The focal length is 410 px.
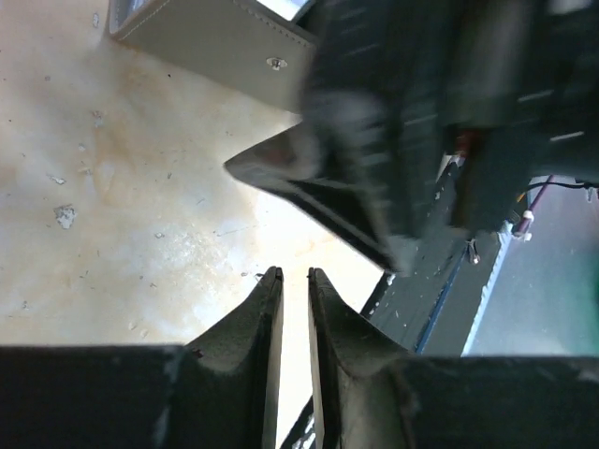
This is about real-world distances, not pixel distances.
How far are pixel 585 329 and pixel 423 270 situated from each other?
456 millimetres

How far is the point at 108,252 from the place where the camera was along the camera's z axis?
0.553 ft

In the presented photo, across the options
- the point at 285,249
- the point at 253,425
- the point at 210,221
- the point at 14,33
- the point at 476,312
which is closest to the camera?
the point at 253,425

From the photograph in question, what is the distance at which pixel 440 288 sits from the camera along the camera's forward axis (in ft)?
1.119

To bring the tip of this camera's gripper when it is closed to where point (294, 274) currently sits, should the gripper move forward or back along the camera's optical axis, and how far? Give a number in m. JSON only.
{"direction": "forward", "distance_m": 0.088}

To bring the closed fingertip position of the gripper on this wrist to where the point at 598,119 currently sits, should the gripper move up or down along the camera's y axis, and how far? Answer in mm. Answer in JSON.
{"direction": "up", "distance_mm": 41}

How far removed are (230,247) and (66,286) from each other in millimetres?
78

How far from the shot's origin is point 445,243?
351mm

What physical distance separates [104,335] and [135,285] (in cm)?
2.3

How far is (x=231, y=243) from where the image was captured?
210 mm

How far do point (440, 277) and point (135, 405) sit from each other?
13.33 inches

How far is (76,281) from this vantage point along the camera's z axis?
159 millimetres

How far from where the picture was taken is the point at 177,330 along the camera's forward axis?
0.187 metres

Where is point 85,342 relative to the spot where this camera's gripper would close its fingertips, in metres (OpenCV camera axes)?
(-0.084, 0.028, 0.011)

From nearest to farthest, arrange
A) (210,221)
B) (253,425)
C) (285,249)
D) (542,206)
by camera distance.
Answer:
(253,425) → (210,221) → (285,249) → (542,206)

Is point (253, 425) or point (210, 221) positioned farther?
point (210, 221)

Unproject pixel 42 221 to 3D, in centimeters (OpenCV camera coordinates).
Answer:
(-9.9, -0.1, 15.3)

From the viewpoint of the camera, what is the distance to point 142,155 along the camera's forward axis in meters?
0.181

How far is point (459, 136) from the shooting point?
98 millimetres

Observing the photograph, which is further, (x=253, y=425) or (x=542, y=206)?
(x=542, y=206)

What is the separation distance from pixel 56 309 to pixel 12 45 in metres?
0.101

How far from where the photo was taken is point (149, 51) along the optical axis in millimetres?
184

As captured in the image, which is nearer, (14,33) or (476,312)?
(14,33)

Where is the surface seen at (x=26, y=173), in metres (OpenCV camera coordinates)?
(-0.103, -0.019, 0.150)

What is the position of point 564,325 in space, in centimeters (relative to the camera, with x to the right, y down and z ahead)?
(36.0, 13.7, 54.8)

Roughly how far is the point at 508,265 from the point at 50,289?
42.6 cm

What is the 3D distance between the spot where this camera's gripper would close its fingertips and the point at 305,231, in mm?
98
